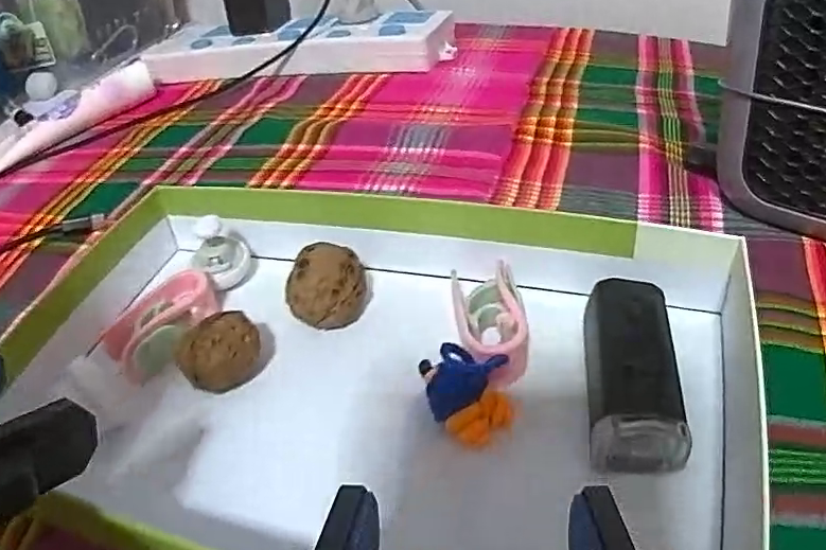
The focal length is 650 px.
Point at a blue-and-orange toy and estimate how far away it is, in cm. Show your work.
Location: (469, 407)
Edge pixels: (461, 347), (474, 446)
Size in the image = √((474 − 461)² + (446 − 347)²) = 100 px
Actual size ≈ 3.0 cm
Depth = focal length × actual size / size in the image = 650 × 3.0 / 100 = 19.5 cm
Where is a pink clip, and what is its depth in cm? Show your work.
Location: (492, 321)
Edge pixels: (458, 334), (526, 319)
Size in the image = √((526 − 458)² + (334 − 319)²) = 70 px
Actual size ≈ 2.2 cm
Depth = focal length × actual size / size in the image = 650 × 2.2 / 70 = 20.4 cm
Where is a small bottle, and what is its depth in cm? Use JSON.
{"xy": [227, 259], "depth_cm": 24.6}
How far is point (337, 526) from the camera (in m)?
0.103
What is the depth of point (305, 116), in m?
0.376
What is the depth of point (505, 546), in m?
0.170
